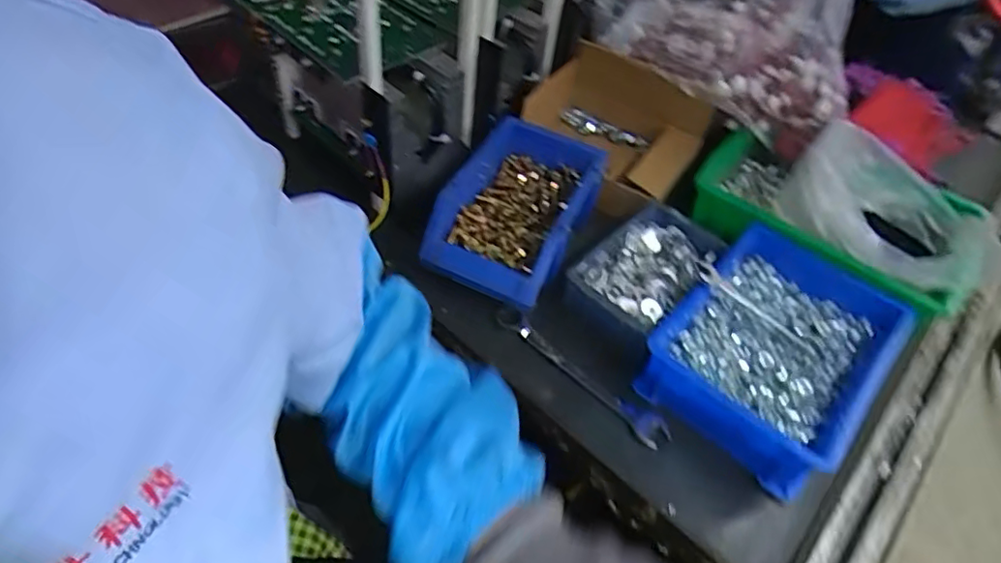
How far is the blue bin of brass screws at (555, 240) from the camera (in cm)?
55.2
